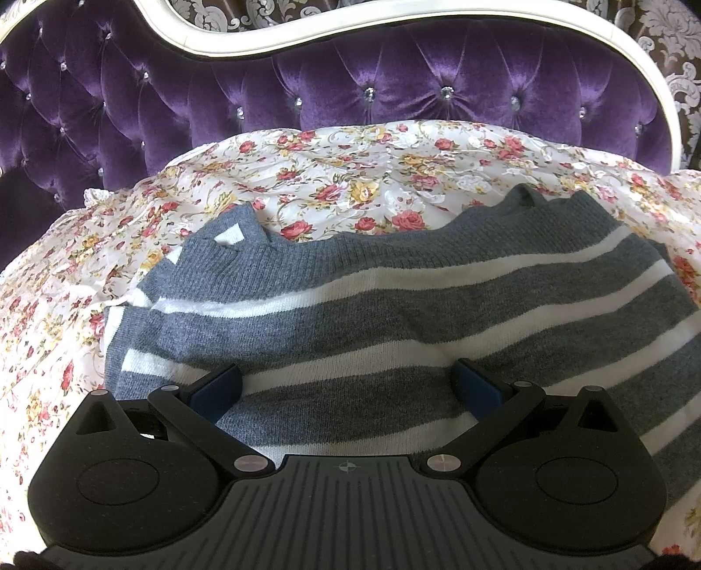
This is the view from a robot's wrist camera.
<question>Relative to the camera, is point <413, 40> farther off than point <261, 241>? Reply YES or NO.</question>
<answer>YES</answer>
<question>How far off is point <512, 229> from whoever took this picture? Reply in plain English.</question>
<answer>18.0 centimeters, roughly.</answer>
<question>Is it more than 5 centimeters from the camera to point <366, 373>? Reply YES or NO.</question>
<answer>YES</answer>
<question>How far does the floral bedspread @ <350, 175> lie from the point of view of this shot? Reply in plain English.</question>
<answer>Roughly 26.9 centimeters.</answer>
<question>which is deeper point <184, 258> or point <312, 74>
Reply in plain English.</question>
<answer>My answer is point <312, 74>.</answer>
